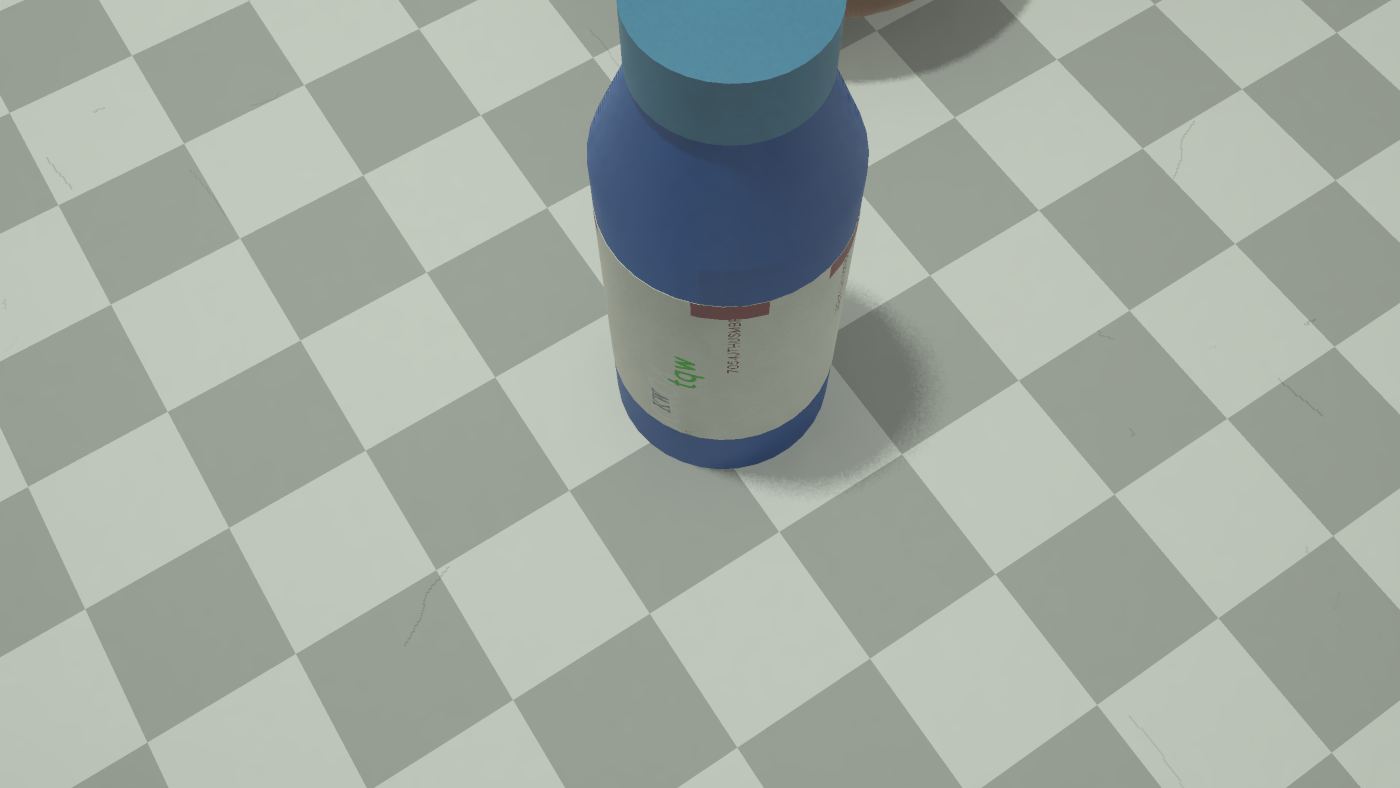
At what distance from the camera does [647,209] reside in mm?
191

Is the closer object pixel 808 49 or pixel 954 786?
pixel 808 49

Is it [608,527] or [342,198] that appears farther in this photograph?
[342,198]

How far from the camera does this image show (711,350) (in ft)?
0.714

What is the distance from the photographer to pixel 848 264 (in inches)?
8.62

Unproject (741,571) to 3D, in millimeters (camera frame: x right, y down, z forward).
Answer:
(8, 34, 255)

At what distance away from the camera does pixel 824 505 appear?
261mm

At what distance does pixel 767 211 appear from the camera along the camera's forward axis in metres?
0.188

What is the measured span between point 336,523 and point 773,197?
12.2 centimetres

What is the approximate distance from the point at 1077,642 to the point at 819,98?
0.409ft

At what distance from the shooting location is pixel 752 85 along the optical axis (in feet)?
0.546

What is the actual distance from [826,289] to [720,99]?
2.05 inches

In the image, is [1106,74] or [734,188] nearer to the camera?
[734,188]

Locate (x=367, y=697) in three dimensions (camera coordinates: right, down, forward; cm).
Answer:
(-6.2, 5.6, 24.5)

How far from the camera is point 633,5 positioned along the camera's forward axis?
0.562 ft

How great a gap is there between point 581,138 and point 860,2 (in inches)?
2.69

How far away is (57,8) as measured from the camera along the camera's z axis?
1.035ft
